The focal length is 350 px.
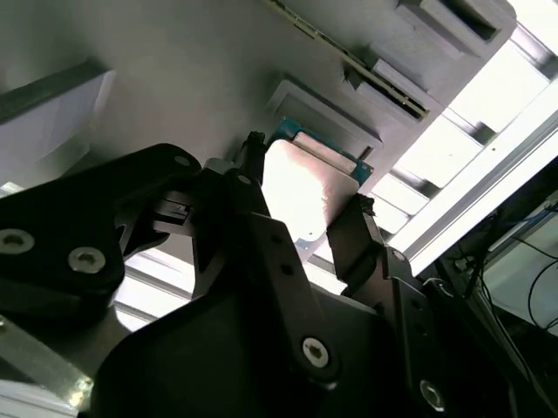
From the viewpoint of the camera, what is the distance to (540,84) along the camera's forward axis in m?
0.165

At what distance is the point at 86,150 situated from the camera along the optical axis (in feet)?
0.603

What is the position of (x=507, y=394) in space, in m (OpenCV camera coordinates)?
(0.052, 0.042, 0.076)

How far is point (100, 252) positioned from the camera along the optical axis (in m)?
0.067

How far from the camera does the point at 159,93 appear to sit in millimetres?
166

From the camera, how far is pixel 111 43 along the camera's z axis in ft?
0.505

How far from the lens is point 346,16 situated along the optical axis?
5.72 inches

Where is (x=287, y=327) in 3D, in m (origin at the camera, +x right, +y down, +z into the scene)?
(0.002, 0.022, 0.064)

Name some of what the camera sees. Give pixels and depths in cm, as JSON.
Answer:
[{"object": "shiny cpu", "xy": [300, 187], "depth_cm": 14.4}]

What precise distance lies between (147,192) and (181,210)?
0.59 inches

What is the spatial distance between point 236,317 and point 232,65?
12.3 centimetres

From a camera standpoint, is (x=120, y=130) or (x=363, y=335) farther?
(x=120, y=130)

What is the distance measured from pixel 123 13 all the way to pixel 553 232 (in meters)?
1.312

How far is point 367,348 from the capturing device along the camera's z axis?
0.077 m

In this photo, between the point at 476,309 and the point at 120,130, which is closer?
the point at 120,130

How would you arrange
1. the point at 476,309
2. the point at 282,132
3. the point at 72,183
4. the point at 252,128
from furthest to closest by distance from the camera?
the point at 476,309, the point at 252,128, the point at 282,132, the point at 72,183

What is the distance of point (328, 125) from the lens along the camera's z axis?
0.161 meters
